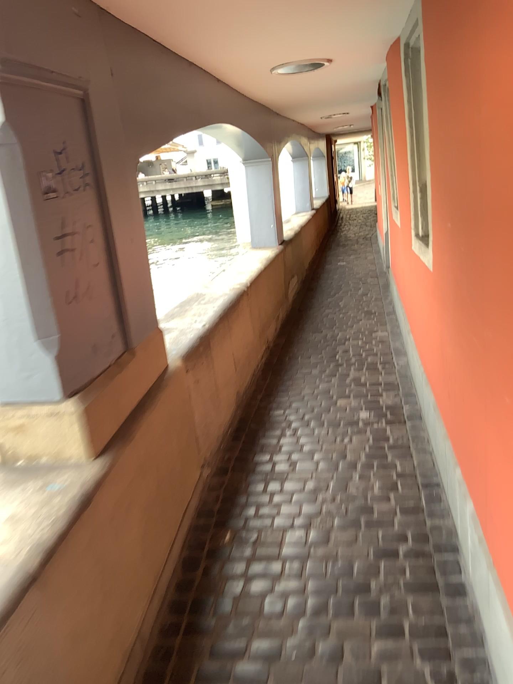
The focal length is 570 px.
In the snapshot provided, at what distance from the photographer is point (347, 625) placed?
186 centimetres

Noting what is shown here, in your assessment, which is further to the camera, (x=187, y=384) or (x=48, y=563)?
(x=187, y=384)

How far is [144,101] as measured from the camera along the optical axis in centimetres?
245

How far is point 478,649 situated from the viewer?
1.71m

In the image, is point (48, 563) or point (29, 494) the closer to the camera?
point (48, 563)

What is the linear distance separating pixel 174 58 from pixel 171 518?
2158 millimetres

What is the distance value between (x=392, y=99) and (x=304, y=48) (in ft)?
2.34

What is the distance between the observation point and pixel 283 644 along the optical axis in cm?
183

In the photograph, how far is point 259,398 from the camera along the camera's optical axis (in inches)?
149

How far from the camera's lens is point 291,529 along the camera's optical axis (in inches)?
94.0

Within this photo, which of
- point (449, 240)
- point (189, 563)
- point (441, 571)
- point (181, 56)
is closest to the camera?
point (449, 240)

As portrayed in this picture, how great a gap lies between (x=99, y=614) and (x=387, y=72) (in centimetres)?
323

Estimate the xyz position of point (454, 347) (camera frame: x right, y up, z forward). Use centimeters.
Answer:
(65, -4, 187)

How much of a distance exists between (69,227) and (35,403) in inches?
21.5

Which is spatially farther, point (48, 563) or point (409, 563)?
point (409, 563)

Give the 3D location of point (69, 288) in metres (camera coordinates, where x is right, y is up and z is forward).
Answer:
(-0.57, 0.14, 1.75)

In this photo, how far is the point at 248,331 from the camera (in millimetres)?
4027

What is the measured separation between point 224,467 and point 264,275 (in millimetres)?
2127

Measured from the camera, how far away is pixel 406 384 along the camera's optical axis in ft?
10.9

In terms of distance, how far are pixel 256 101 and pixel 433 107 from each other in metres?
2.88

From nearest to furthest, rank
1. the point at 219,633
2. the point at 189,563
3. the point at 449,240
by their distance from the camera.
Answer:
1. the point at 449,240
2. the point at 219,633
3. the point at 189,563

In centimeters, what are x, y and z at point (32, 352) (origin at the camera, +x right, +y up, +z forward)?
(-65, -5, 166)

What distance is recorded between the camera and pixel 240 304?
3.89 meters
